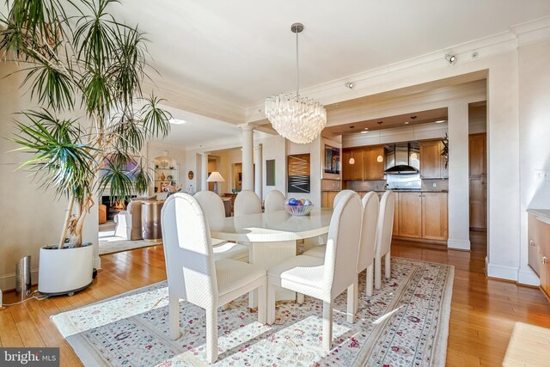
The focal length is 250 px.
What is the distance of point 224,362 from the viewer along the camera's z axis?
143 cm

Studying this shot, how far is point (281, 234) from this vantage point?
5.40 feet

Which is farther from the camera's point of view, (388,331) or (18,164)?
(18,164)

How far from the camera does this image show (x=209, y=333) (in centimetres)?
141

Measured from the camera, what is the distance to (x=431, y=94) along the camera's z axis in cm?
426

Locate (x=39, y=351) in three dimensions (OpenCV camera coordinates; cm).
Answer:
(-146, 104, 154)

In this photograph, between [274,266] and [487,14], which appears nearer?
[274,266]

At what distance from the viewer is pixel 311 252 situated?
7.15 feet

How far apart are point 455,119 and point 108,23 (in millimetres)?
5009

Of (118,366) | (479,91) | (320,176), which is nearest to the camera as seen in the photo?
(118,366)

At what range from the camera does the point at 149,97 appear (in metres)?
3.72

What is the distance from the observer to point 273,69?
3.45m

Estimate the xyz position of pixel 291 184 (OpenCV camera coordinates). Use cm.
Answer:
(41, 2, 612)

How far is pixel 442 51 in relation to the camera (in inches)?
118

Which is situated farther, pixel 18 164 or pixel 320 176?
pixel 320 176

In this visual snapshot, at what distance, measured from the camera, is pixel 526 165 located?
2.59m

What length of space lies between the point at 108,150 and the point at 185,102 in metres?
1.81

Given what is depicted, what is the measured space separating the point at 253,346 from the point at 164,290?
4.27 ft

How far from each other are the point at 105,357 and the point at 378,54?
12.7ft

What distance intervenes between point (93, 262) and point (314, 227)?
262 centimetres

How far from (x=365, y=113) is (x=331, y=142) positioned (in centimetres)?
132

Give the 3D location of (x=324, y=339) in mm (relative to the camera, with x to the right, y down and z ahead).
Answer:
(304, 961, 1522)

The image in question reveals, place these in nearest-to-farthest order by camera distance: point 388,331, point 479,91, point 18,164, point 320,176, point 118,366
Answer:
point 118,366 → point 388,331 → point 18,164 → point 479,91 → point 320,176
